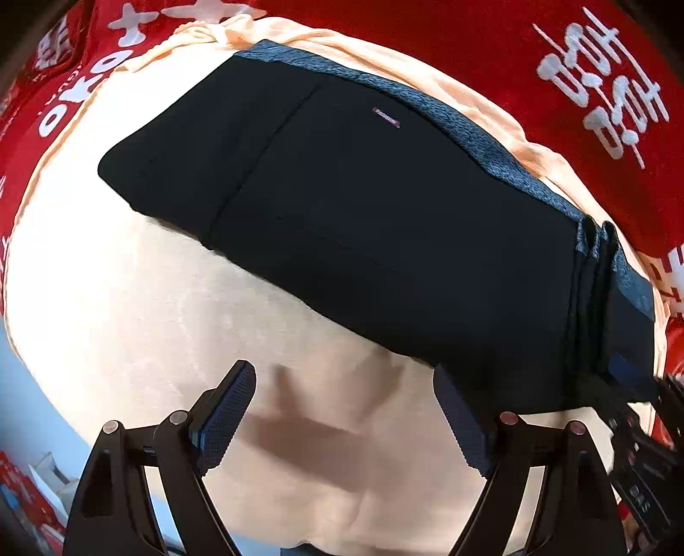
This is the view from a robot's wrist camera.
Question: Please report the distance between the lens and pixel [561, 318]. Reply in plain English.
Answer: Somewhere near 15.8 cm.

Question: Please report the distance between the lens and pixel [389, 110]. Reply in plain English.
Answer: Somewhere near 15.8 cm.

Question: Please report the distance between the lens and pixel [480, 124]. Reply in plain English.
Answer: Somewhere near 20.5 cm.

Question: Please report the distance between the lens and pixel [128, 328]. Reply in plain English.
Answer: Somewhere near 12.3 cm.

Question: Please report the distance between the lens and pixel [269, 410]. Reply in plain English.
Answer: Somewhere near 13.6 cm.

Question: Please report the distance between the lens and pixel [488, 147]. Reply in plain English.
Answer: Somewhere near 17.6 cm.

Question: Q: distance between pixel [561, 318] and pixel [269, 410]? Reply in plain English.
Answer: Just about 22.3 cm.

